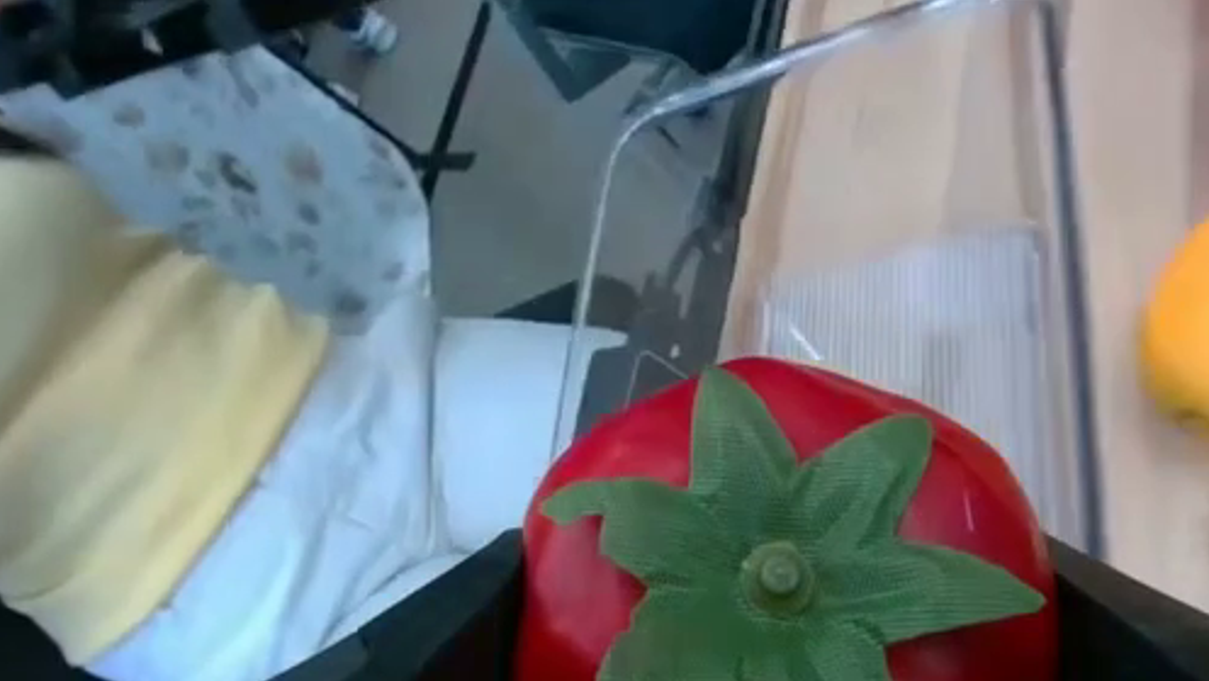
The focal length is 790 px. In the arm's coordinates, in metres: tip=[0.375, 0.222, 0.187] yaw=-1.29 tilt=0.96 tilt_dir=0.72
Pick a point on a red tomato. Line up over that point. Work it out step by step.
Red tomato: at (786, 626)
Going straight down, the gripper lands at: (777, 571)
Offset right in the image ≈ 0.011 m
Offset up in the image ≈ -0.015 m
Image right, in the arm's axes = (cos(yaw), sin(yaw)) = (cos(-1.29), sin(-1.29)) = (0.277, -0.961)
Image up, in the arm's axes = (-sin(yaw), cos(yaw)) = (0.961, 0.277)
Move = offset right × image right + offset up × image up = 0.011 × (0.277, -0.961) + (-0.015) × (0.961, 0.277) = (-0.011, -0.015) m
Goal = tip + move = (0.375, 0.222) + (-0.011, -0.015) = (0.364, 0.207) m
Length of the move = √((-0.011)² + (-0.015)²) = 0.019 m
Lined up to begin with (within 0.02 m)? 0.019 < 0.02, so yes
